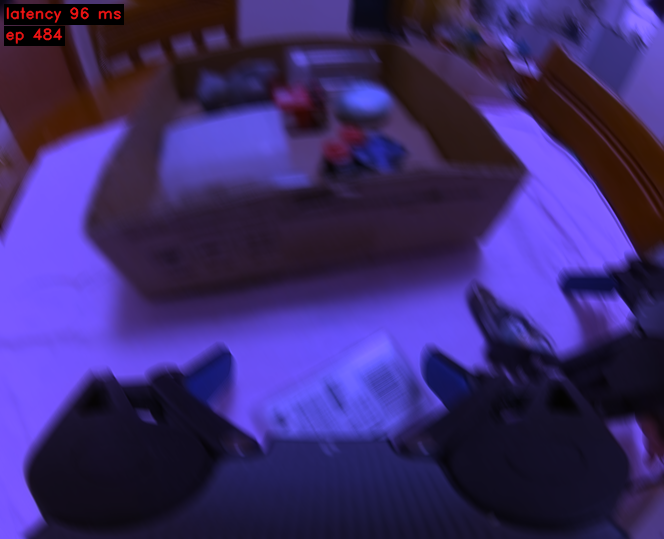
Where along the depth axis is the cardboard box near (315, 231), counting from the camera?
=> 6.1 inches.
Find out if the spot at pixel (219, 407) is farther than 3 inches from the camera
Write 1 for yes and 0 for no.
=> 1
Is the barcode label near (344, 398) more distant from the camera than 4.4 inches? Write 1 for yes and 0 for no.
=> 1
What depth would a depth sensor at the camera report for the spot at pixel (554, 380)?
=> 3.0 inches.
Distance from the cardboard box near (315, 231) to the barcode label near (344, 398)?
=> 3.4 inches.
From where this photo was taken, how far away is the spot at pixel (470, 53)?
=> 90.4 inches.
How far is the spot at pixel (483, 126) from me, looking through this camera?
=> 7.1 inches.
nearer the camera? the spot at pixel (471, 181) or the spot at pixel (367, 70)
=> The spot at pixel (471, 181).
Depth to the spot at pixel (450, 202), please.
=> 6.3 inches.
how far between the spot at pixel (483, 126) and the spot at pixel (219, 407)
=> 9.7 inches.
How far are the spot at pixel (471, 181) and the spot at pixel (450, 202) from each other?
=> 0.7 inches.
